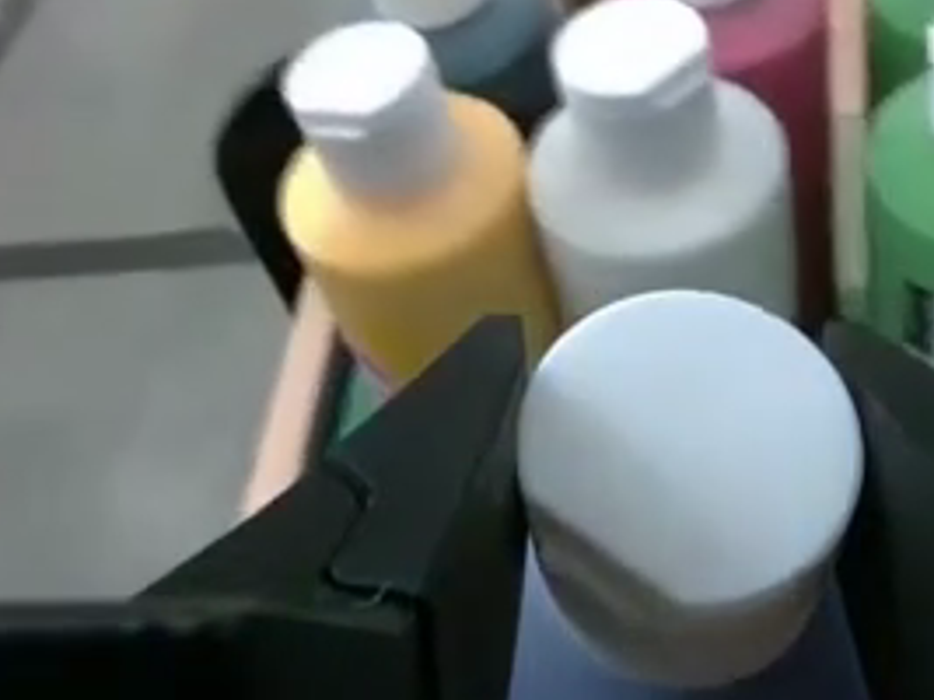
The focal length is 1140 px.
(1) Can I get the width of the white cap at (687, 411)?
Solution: 2.5 centimeters
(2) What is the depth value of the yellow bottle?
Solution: 21.3 centimeters
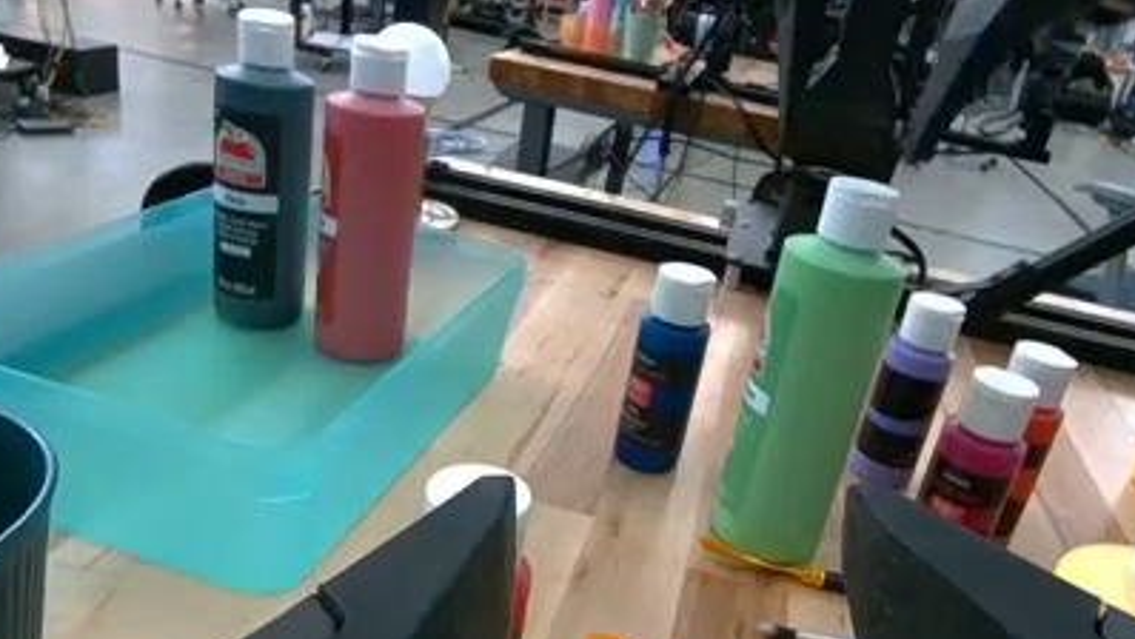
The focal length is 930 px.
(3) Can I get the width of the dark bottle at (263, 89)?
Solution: 4.8 centimeters
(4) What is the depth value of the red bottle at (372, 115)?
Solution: 45.0 centimeters
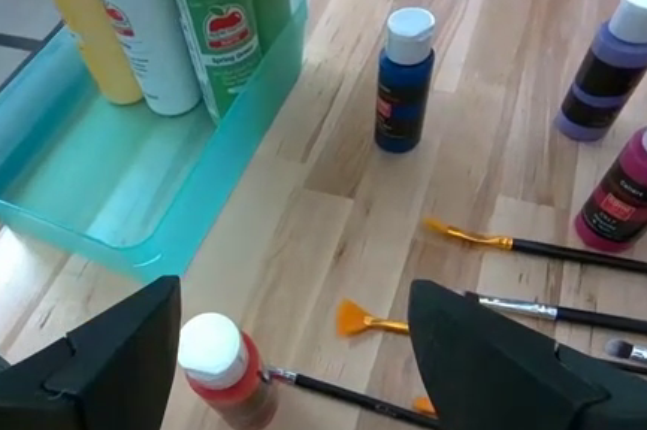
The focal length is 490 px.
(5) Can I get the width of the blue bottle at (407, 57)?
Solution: 3.1 centimeters
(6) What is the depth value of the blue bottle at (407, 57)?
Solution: 28.5 centimeters
